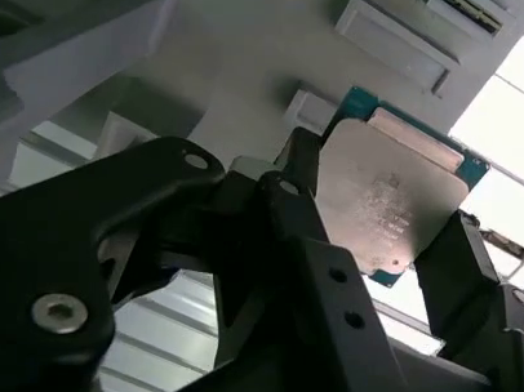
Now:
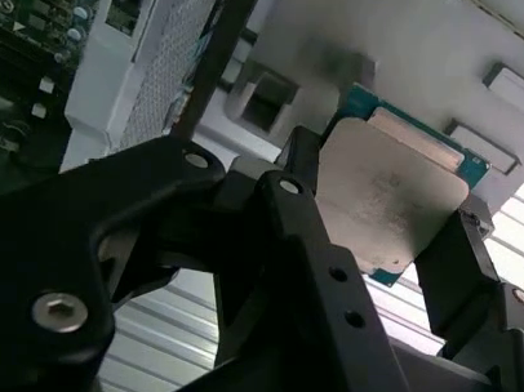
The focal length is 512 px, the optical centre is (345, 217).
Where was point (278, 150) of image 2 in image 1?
[67, 131]
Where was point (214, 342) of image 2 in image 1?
hidden
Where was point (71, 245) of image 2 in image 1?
on the gripper
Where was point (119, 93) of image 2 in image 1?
out of view
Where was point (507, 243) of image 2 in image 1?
hidden
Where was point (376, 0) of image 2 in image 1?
out of view
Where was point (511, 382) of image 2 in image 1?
on the gripper
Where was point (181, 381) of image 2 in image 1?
out of view
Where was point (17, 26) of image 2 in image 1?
out of view
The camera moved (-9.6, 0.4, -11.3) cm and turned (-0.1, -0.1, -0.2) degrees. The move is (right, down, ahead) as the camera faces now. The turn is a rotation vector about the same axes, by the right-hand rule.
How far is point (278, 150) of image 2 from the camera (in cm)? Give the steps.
In image 1: (67, 131)
Lens distortion: small
With the camera's turn undone = (67, 131) rotated by (0.1, 0.1, 0.2) degrees = (68, 129)
Disparity in x = 68 - 278 = -210 px
Pixels from centre = 68 - 345 = -277 px
Depth = (focal length * move right - pixels from centre * move ahead) / disparity = (512 * (-9.6) - (-277) * (-11.3)) / (-210) = (-4915.2 - 3130.1) / (-210) = -8045.3 / (-210) = 38.3 cm
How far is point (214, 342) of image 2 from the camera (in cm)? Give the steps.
In image 1: hidden, so can't triangulate
Estimated depth: about 49.6 cm
